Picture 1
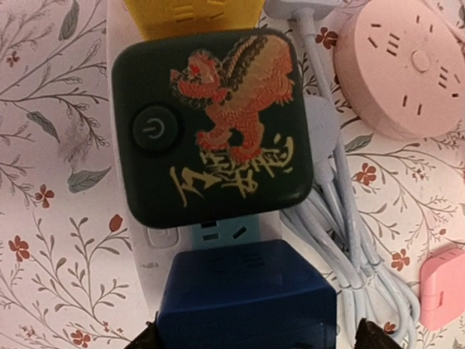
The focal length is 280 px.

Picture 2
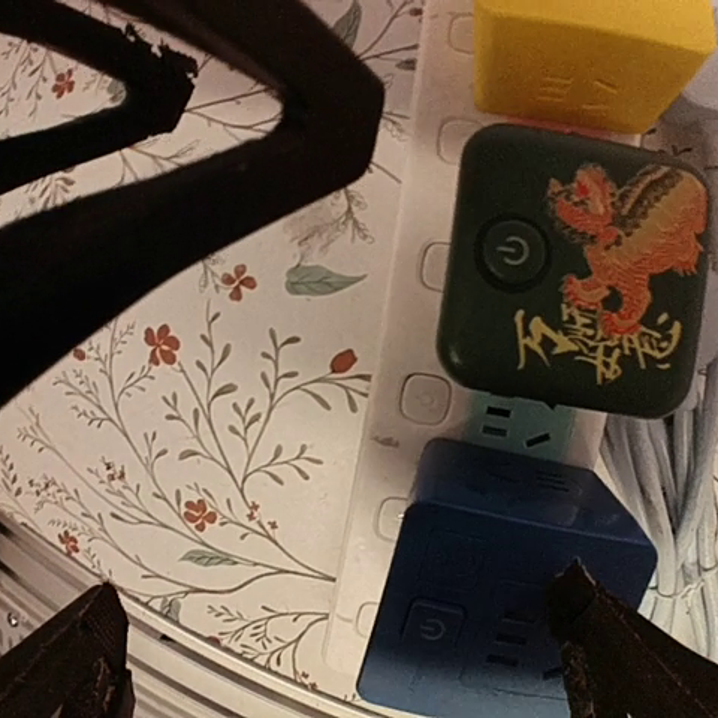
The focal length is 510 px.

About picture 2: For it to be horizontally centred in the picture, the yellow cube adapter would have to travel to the left.
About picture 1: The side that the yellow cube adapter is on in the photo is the left.
